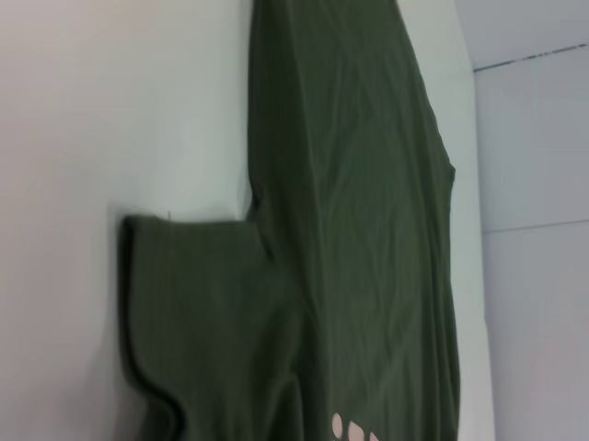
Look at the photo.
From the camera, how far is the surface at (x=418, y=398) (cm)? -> The depth is 49.8 cm.
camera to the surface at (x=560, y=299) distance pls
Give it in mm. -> The camera is 956 mm from the surface at (x=560, y=299).
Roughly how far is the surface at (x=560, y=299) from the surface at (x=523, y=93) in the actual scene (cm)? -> Close to 43.7 cm.
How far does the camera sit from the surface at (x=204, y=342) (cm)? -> Estimated at 22.1 cm.
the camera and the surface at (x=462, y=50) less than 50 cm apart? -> no
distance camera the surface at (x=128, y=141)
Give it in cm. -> The surface at (x=128, y=141) sits about 20.3 cm away.
